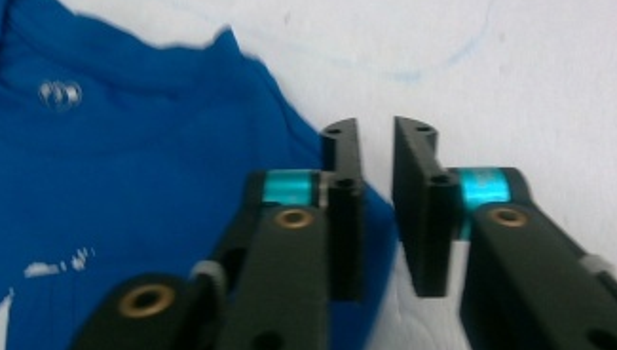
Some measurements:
Q: Give the depth of point (25, 305) relative to the camera.
A: 2.4 inches
B: 5.1 inches
A: B
Q: Farther one, point (469, 240) or point (61, 141)?
A: point (61, 141)
B: point (469, 240)
A: A
Q: Tell me the distance from the viewpoint to point (67, 297).
A: 5.1 inches
B: 3.5 inches
A: A
Q: In this picture, how far from the camera is point (29, 202)?
A: 3.0 inches
B: 5.8 inches
C: 1.6 inches
D: 11.0 inches
A: B
Q: Report the point-to-point distance between point (152, 113) and point (25, 305).
A: 2.8 inches
B: 8.4 inches
C: 4.9 inches
D: 1.6 inches
A: A
